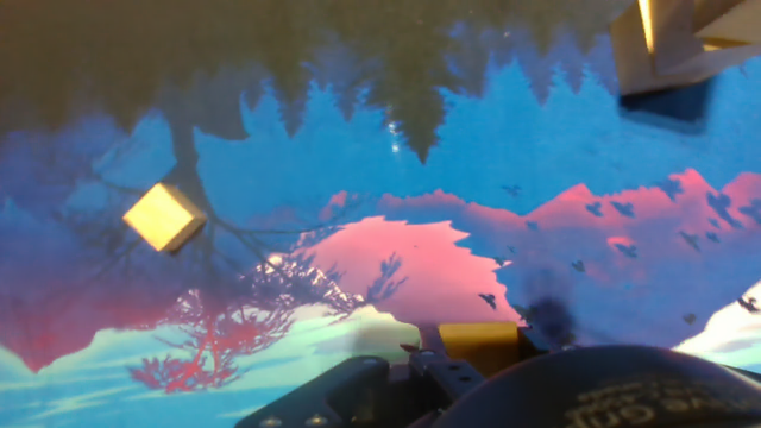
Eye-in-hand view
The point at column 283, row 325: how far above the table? 0.000 metres.
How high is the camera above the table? 0.362 metres.
